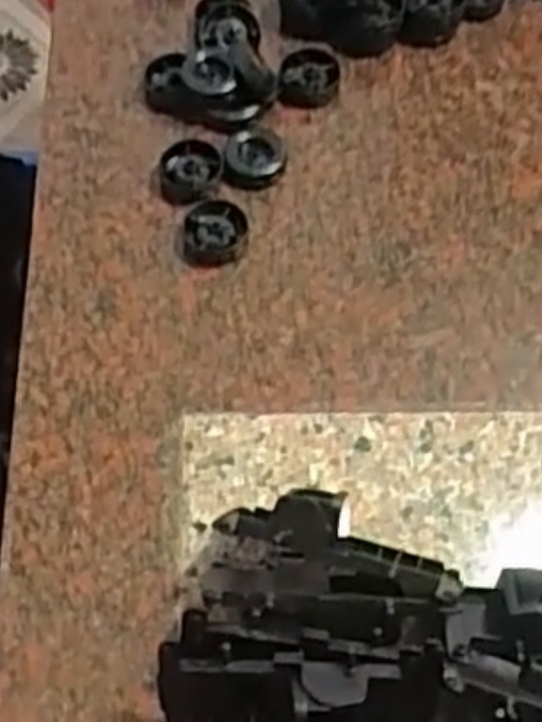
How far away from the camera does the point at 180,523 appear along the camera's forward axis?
676mm

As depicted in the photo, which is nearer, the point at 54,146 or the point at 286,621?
the point at 286,621

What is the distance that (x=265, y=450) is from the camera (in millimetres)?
710

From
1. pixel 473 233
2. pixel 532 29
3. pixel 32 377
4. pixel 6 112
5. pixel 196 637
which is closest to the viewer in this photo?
pixel 196 637

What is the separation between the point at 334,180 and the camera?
841mm

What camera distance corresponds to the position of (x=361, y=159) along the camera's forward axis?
33.64 inches

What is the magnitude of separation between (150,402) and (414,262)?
222 mm

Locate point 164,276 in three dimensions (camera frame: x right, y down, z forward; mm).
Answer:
(-77, -59, 788)

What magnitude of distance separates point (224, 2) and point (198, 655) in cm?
53.9

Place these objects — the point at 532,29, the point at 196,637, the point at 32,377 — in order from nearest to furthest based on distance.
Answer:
1. the point at 196,637
2. the point at 32,377
3. the point at 532,29

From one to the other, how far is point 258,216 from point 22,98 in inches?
42.85

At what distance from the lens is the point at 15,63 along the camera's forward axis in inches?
70.82

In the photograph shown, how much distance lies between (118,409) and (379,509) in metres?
0.19

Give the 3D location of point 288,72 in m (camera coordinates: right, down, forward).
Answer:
(0.014, -0.222, 0.878)

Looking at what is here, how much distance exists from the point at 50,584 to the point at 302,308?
268 mm

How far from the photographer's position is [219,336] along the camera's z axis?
765 millimetres

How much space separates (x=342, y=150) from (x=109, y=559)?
38.0 centimetres

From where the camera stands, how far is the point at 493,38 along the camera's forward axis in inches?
36.59

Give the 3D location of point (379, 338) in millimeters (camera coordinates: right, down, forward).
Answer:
(76, -14, 760)

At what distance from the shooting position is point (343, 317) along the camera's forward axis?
2.530 ft

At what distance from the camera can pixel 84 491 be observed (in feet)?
2.27

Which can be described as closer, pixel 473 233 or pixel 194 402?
pixel 194 402
